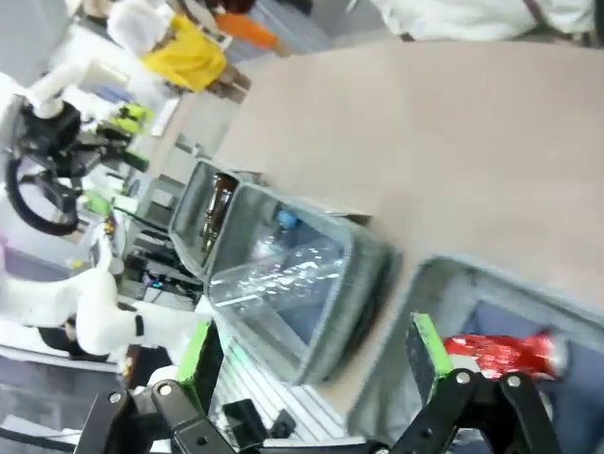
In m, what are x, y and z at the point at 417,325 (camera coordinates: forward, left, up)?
(0.122, -0.043, -0.036)

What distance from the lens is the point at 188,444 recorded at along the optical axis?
0.07 meters

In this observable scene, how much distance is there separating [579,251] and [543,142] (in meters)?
0.14

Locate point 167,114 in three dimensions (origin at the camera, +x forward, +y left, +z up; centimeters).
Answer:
(242.8, 102.3, 85.8)

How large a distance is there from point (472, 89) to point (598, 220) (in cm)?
26.1

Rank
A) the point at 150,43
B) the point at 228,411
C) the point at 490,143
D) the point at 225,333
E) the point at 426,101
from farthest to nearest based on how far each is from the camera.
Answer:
the point at 150,43 → the point at 225,333 → the point at 228,411 → the point at 426,101 → the point at 490,143

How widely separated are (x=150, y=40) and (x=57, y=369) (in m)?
3.50

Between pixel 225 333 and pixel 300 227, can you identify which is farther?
pixel 225 333

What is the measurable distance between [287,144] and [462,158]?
0.41 m

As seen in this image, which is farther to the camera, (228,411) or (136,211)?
(136,211)

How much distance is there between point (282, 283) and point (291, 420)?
1.094 feet

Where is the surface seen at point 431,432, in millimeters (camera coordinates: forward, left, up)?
(72, -32, -50)

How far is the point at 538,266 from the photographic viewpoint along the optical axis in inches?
12.05

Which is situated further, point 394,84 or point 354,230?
point 394,84

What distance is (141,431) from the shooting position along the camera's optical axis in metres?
0.09

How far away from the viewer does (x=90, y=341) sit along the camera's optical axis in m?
0.72

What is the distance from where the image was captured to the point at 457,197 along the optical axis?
409 mm

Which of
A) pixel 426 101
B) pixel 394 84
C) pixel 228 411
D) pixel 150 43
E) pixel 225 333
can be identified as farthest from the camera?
pixel 150 43

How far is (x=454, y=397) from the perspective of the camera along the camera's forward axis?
81 mm

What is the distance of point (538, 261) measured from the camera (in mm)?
308

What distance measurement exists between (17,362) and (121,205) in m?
2.51

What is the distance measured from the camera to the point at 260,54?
9.940ft

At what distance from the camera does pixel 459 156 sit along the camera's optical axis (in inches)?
16.61
